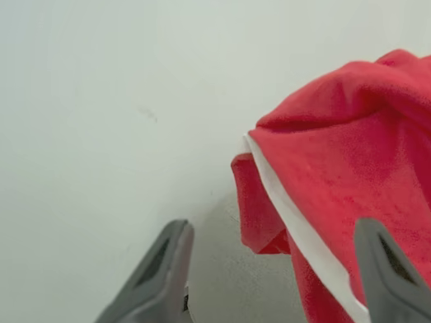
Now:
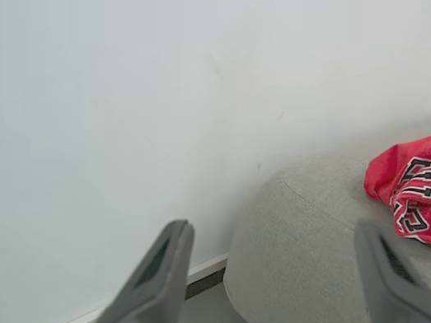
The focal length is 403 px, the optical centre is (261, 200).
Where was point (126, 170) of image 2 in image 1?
[74, 218]
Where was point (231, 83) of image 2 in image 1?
[166, 125]
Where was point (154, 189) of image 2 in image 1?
[106, 232]
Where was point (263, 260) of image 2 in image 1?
[212, 285]
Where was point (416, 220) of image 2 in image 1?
hidden
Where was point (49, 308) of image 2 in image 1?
out of view
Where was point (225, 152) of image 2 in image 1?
[172, 186]
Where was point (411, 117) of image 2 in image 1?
hidden
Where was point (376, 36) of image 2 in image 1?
[307, 58]
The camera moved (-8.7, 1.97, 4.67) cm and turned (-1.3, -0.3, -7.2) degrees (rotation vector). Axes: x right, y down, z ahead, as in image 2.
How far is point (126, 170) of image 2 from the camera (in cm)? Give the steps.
In image 1: (74, 218)
Lens distortion: small
With the camera's turn undone = (74, 218) rotated by (1.3, 0.3, 7.2) degrees = (76, 185)
Disparity in x = 76 - 126 = -50 px
Pixels from centre = 76 - 261 = -185 px
Depth = (focal length * move right - pixels from centre * move ahead) / disparity = (403 * (-8.7) - (-185) * 4.67) / (-50) = (-3506.1 - (-863.95)) / (-50) = -2642.15 / (-50) = 52.8 cm
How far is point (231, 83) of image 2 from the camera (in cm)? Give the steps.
In image 1: (166, 125)
Lens distortion: small
With the camera's turn undone = (166, 125) rotated by (1.3, 0.3, 7.2) degrees = (179, 104)
Disparity in x = 179 - 231 = -52 px
Pixels from centre = 179 - 261 = -82 px
Depth = (focal length * move right - pixels from centre * move ahead) / disparity = (403 * (-8.7) - (-82) * 4.67) / (-52) = (-3506.1 - (-382.94)) / (-52) = -3123.16 / (-52) = 60.1 cm
